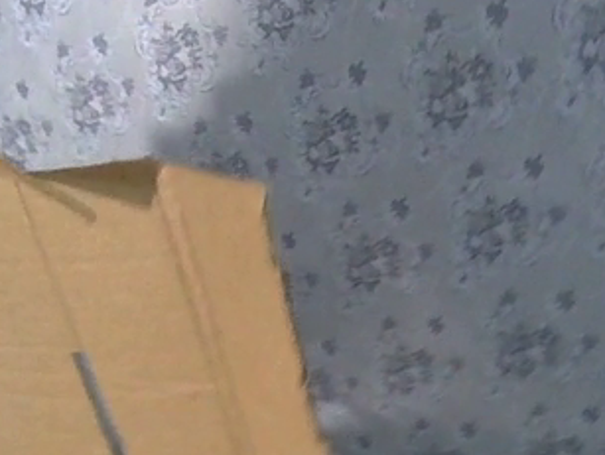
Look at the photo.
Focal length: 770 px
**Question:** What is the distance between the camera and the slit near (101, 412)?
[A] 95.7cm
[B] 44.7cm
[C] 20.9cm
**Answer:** C

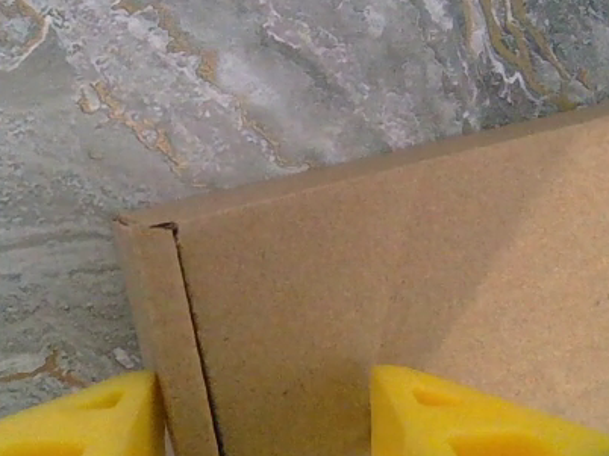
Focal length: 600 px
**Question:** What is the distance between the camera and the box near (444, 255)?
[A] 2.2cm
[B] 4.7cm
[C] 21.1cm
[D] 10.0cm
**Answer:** D

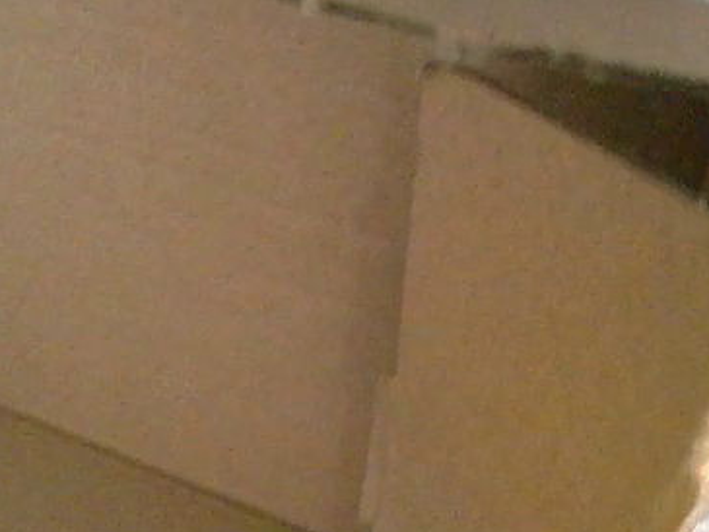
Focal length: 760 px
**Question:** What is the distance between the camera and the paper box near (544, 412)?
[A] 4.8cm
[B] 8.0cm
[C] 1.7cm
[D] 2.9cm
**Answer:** B

